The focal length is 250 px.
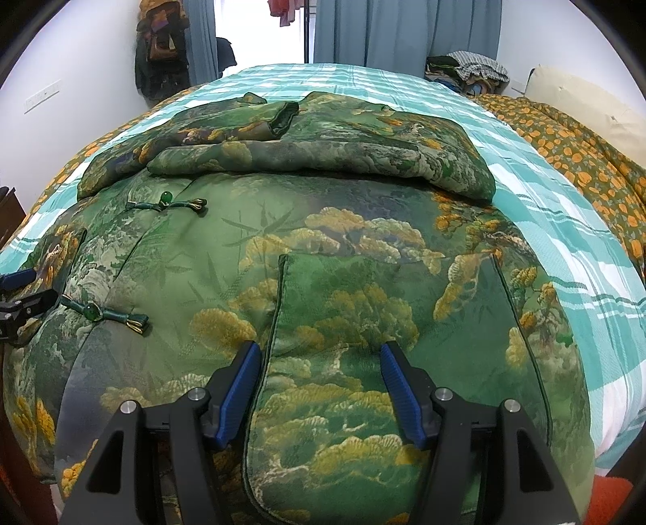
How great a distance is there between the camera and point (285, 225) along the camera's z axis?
0.498 feet

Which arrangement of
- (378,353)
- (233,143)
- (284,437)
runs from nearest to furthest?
(284,437) → (378,353) → (233,143)

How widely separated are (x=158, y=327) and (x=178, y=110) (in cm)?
68.9

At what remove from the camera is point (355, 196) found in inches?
6.94

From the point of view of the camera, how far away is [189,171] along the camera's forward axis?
0.196m

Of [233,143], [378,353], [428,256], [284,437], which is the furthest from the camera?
[233,143]

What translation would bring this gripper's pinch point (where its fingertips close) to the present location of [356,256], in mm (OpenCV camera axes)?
(19, -49, 5)

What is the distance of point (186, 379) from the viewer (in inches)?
3.60

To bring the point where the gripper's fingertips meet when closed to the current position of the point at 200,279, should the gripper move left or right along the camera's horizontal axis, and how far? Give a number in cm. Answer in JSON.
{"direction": "left", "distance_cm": 6.4}

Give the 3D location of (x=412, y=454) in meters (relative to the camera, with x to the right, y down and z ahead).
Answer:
(0.036, 0.068, 0.075)

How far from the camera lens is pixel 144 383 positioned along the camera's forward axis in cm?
8.7

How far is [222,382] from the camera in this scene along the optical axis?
0.080 metres

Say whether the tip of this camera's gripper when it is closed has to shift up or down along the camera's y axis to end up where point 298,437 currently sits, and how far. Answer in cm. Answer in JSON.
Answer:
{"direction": "down", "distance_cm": 2.3}

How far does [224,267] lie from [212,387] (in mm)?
69

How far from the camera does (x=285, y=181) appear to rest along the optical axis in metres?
0.184

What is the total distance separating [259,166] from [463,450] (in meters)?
0.222

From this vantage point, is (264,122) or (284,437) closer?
(284,437)

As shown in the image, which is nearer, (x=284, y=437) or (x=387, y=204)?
(x=284, y=437)

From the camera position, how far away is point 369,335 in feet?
0.364

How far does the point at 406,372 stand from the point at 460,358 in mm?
38

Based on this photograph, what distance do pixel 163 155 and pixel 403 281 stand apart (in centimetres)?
25.1

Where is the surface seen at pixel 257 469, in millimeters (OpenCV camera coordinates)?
(-23, 70, 71)

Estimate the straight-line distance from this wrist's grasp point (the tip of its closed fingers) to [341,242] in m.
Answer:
0.061

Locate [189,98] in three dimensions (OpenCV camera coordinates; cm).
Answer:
(-43.8, -61.0, 59.3)

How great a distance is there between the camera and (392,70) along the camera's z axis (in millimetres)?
1504

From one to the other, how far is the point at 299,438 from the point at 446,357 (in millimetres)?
76
